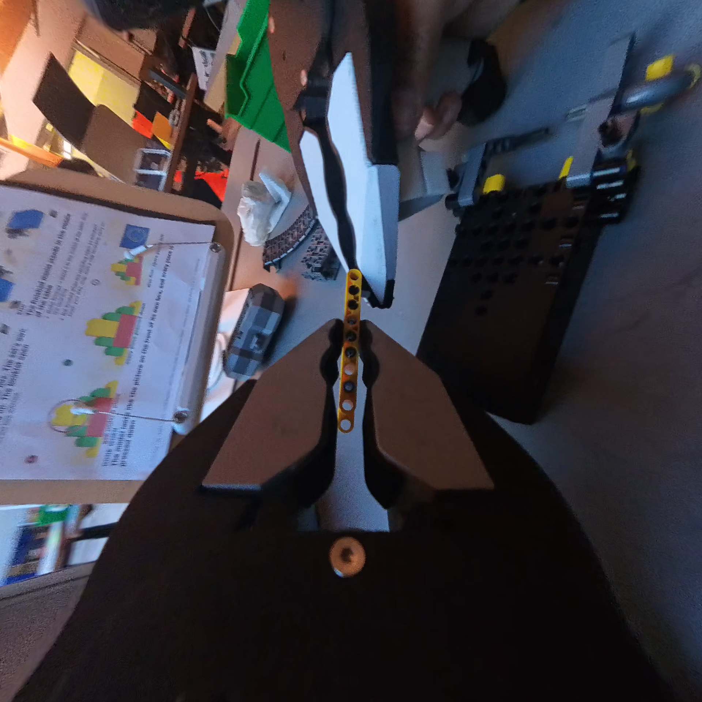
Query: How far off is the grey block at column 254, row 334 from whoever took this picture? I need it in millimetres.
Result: 308 mm.
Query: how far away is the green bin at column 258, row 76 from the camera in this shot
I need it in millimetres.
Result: 286 mm.
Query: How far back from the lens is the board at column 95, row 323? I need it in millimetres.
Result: 296 mm.
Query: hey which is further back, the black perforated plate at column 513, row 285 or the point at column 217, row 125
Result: The point at column 217, row 125.
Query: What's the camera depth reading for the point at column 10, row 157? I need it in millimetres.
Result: 4637 mm.
